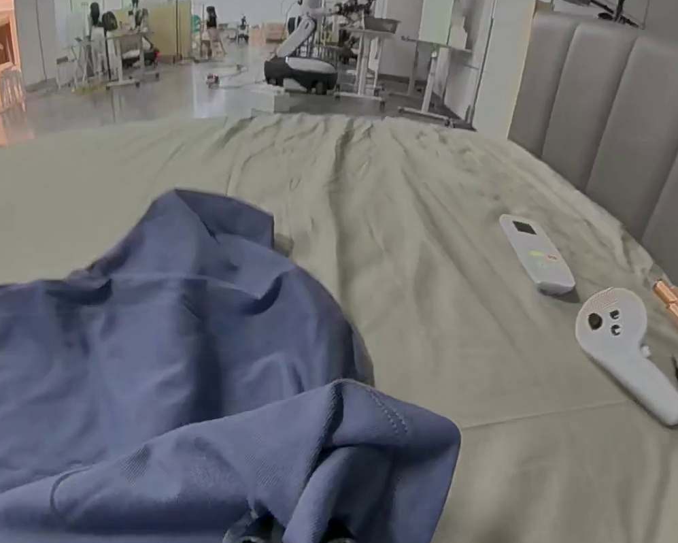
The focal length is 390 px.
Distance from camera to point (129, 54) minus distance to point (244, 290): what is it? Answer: about 461.8 cm
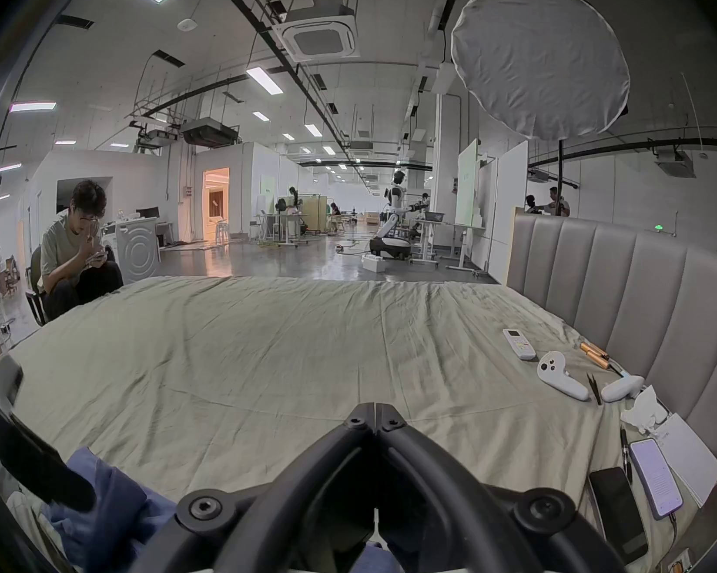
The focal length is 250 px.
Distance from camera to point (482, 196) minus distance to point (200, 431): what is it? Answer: about 326.4 cm
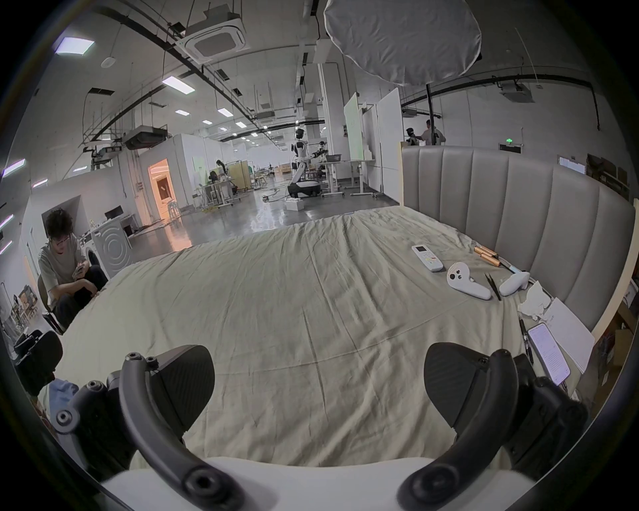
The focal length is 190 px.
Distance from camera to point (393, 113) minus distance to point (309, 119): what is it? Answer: about -382.8 cm
